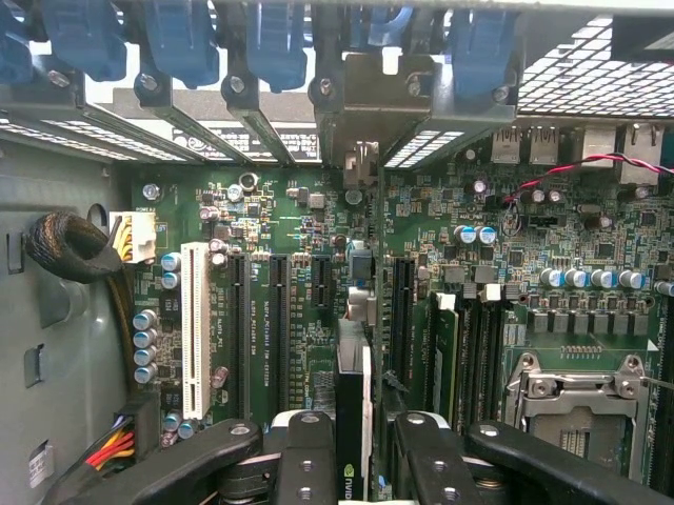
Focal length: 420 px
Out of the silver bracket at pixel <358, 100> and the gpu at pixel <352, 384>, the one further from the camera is the gpu.
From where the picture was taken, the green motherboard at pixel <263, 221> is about 20.7 centimeters away.
